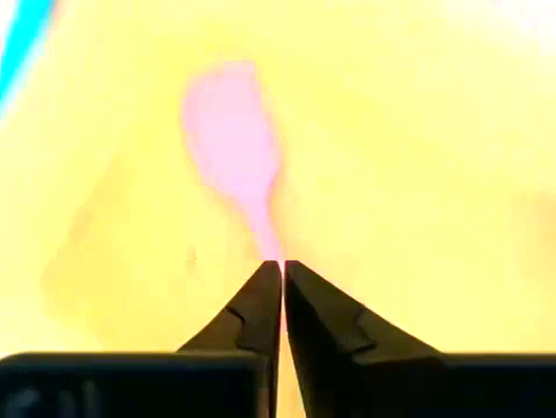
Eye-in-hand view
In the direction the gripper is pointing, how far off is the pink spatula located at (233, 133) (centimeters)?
approx. 8.6cm

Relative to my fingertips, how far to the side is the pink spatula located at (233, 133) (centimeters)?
left by 1.6cm

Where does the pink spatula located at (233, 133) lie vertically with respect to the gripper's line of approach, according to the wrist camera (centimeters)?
up by 2.7cm

